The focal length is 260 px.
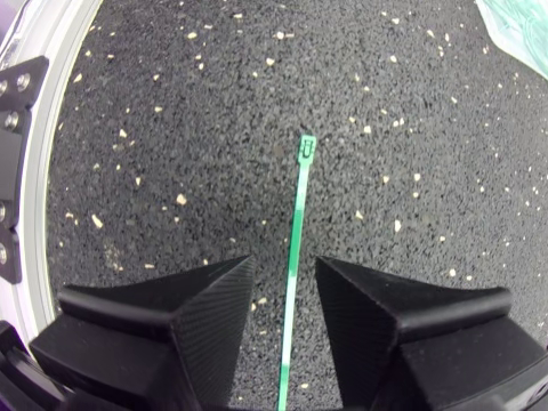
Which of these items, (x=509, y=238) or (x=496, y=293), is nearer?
(x=496, y=293)

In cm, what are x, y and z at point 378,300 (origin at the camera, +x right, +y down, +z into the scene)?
(2.1, 2.0, 4.8)

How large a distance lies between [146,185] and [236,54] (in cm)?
9.4

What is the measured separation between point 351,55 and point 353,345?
0.16 metres

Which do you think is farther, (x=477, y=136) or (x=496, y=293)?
(x=477, y=136)

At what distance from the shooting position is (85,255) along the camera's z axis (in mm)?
133

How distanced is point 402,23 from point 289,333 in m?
0.23

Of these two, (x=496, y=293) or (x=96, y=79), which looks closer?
(x=496, y=293)

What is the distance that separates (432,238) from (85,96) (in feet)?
0.82

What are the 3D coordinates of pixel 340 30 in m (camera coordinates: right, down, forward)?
(0.043, -0.115, 0.139)

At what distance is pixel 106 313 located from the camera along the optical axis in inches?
1.49

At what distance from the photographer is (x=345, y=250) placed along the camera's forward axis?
139 millimetres

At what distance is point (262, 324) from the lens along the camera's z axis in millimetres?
138

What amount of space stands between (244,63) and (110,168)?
0.10m

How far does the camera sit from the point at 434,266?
0.463 feet

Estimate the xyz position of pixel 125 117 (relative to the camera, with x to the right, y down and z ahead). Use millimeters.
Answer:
(-92, -53, 134)

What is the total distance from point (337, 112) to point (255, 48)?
6.4 cm

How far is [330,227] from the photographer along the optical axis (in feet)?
0.45

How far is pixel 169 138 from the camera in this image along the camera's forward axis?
135mm

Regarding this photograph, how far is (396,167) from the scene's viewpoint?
0.458ft

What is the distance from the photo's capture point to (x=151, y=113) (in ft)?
0.44
